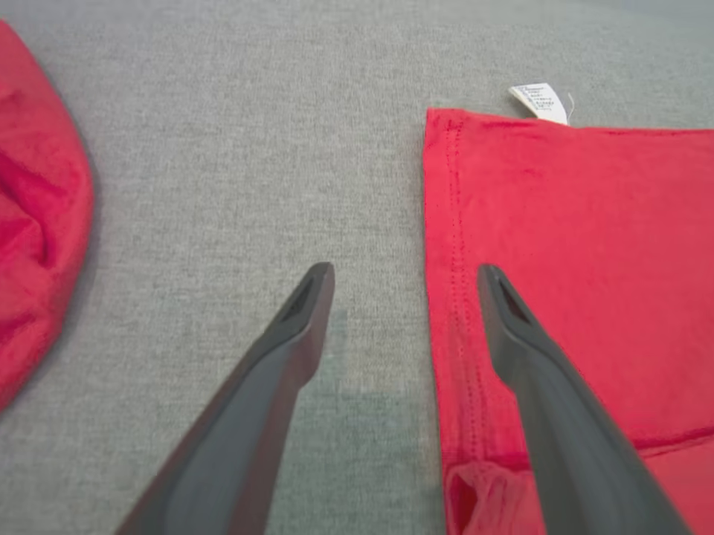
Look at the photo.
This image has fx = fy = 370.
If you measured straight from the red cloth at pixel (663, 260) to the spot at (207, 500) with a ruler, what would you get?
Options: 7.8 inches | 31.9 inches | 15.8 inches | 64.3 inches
7.8 inches
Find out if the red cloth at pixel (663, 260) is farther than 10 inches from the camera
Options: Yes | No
No
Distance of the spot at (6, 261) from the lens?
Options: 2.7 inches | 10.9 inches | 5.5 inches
5.5 inches
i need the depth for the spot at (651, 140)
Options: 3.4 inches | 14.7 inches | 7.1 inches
7.1 inches
